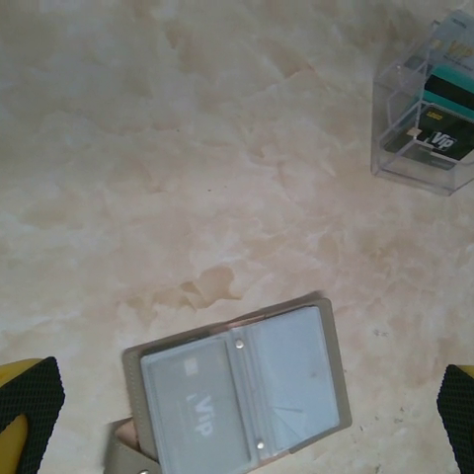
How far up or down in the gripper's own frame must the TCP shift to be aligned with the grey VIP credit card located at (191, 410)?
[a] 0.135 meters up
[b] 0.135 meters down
b
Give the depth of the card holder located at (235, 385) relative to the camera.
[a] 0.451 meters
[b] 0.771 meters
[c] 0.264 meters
c
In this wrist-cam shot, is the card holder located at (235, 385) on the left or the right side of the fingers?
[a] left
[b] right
a
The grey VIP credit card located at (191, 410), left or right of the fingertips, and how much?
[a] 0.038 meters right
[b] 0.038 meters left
b
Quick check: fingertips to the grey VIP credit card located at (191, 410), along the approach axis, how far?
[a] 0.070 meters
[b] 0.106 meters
b
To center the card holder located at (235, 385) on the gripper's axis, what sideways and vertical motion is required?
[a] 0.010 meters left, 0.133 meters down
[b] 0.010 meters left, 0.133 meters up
a
